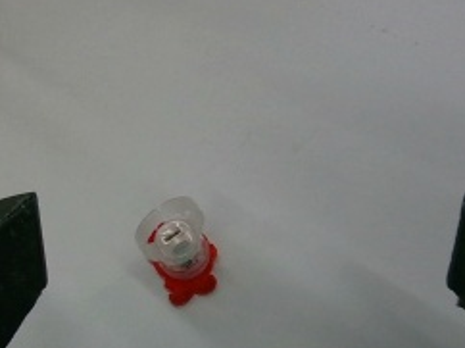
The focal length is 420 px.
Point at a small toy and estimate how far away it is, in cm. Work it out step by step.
Location: (177, 248)
Opposite edges: (154, 266), (206, 236)
Size in the image = √((206 − 154)² + (266 − 236)²) = 60 px
True size ≈ 1.8 cm
Distance from the camera = focal length × true size / size in the image = 420 × 1.8 / 60 = 12.6 cm
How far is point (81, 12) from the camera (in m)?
0.216
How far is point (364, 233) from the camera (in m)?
0.130
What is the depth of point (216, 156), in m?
0.154
